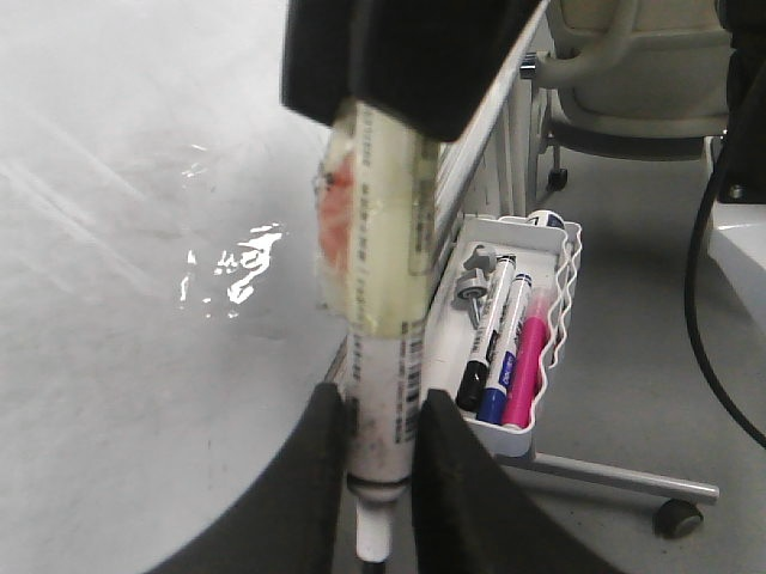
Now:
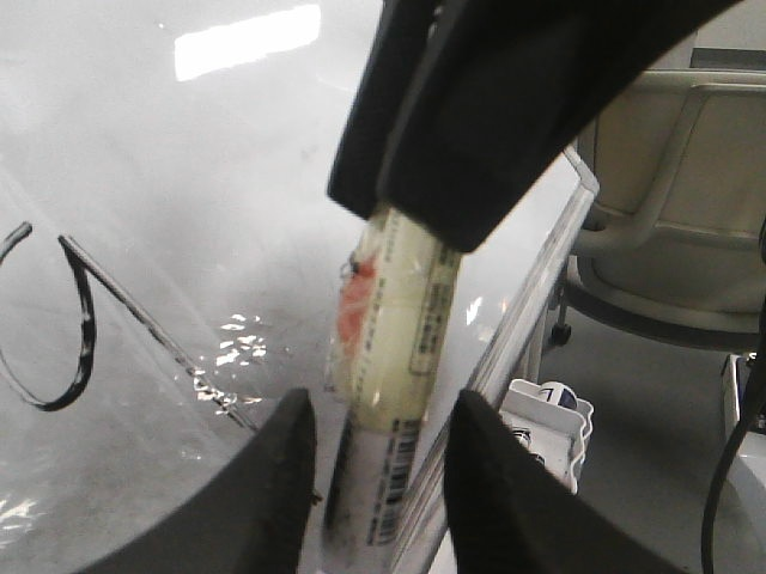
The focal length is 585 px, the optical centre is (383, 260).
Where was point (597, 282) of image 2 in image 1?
[582, 113]
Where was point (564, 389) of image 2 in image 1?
[550, 215]
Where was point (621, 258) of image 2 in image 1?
[601, 82]
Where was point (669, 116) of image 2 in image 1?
out of view
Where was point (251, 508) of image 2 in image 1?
on the gripper
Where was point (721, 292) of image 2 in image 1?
[706, 94]
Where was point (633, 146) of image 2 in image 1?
out of view
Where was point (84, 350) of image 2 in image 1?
out of view
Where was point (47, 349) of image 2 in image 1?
out of view
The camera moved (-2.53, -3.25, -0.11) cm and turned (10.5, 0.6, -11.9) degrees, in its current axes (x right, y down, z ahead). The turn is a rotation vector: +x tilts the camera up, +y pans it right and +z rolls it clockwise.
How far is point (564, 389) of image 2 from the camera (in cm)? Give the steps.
In image 1: (550, 215)
Lens distortion: small
With the camera's turn undone = (550, 215) rotated by (-10.5, -0.6, 11.9) degrees = (539, 357)
Disparity in y = 357 - 389 = -32 px
Pixels from centre = 357 - 260 = 97 px
Depth = (focal length * move down - pixels from centre * move ahead) / disparity = (585 * (-3.25) - 97 * (-0.11)) / (-32) = (-1901.25 - (-10.67)) / (-32) = -1890.58 / (-32) = 59.1 cm
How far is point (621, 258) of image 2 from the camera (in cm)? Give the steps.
In image 1: (601, 82)
Lens distortion: small
With the camera's turn undone = (601, 82) rotated by (-10.5, -0.6, 11.9) degrees = (608, 240)
Disparity in y = 240 - 258 = -18 px
Pixels from centre = 240 - 260 = -20 px
Depth = (focal length * move down - pixels from centre * move ahead) / disparity = (585 * (-3.25) - (-20) * (-0.11)) / (-18) = (-1901.25 - 2.2) / (-18) = -1903.45 / (-18) = 105.7 cm
